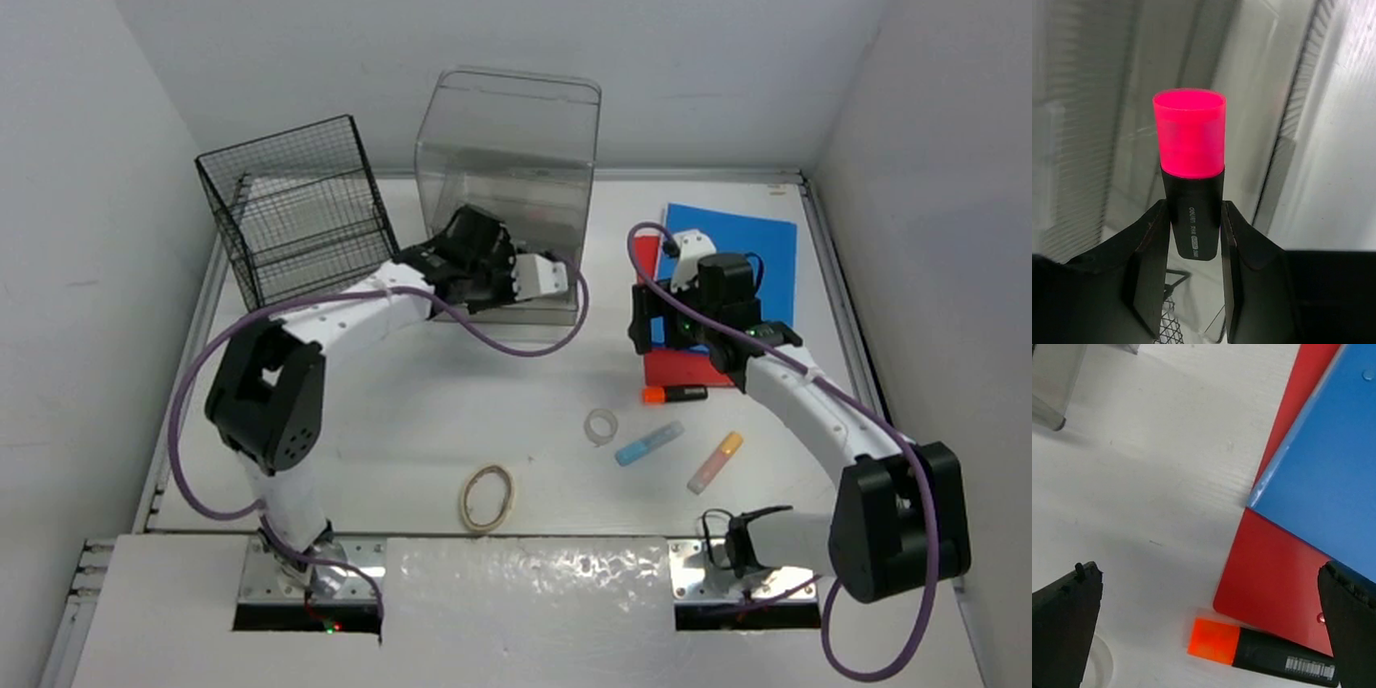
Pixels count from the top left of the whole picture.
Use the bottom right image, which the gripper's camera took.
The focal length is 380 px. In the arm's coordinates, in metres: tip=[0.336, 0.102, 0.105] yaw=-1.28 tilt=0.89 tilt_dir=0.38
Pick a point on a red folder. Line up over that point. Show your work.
Red folder: at (1280, 585)
Going straight down, the gripper lands at: (1227, 551)
Error right in the picture ≈ 0.037 m
Error up in the picture ≈ -0.024 m
Picture right, in the arm's axes = (cos(yaw), sin(yaw)) = (cos(-1.28), sin(-1.28)) = (0.287, -0.958)
Picture up, in the arm's axes = (-sin(yaw), cos(yaw)) = (0.958, 0.287)
Move = error right × picture right + error up × picture up = 0.037 × (0.287, -0.958) + (-0.024) × (0.958, 0.287) = (-0.012, -0.042) m
Goal = tip + move = (0.336, 0.102) + (-0.012, -0.042) = (0.324, 0.060) m
Length of the move = √((-0.012)² + (-0.042)²) = 0.044 m
Already lined up (within 0.02 m)? 0.044 ≥ 0.02, so no
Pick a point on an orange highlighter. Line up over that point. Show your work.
Orange highlighter: at (1260, 651)
Going straight down, the gripper lands at: (1227, 551)
Error right in the picture ≈ 0.022 m
Error up in the picture ≈ -0.065 m
Picture right, in the arm's axes = (cos(yaw), sin(yaw)) = (cos(-1.28), sin(-1.28)) = (0.287, -0.958)
Picture up, in the arm's axes = (-sin(yaw), cos(yaw)) = (0.958, 0.287)
Move = error right × picture right + error up × picture up = 0.022 × (0.287, -0.958) + (-0.065) × (0.958, 0.287) = (-0.056, -0.040) m
Goal = tip + move = (0.336, 0.102) + (-0.056, -0.040) = (0.280, 0.062) m
Length of the move = √((-0.056)² + (-0.040)²) = 0.069 m
Already lined up (within 0.02 m)? 0.069 ≥ 0.02, so no
